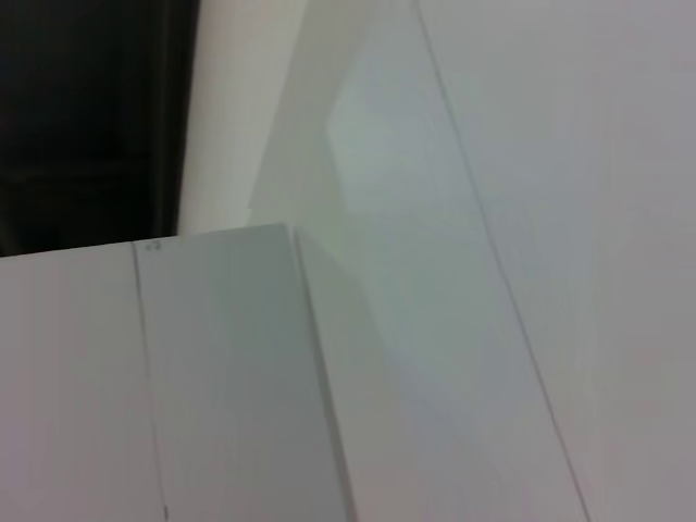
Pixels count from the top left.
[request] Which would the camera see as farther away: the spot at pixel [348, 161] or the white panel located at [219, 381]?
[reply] white panel located at [219, 381]
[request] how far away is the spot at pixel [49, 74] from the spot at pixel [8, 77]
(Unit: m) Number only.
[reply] 0.18
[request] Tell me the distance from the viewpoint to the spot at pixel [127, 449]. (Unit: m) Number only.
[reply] 1.30
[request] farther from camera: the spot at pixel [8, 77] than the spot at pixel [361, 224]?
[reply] Yes
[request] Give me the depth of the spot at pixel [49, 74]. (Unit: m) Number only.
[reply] 2.98
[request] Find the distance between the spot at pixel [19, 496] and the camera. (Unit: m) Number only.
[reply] 1.25
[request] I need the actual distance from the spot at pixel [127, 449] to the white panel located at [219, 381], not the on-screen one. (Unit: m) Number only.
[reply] 0.21
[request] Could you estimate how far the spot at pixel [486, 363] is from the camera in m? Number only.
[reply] 0.75
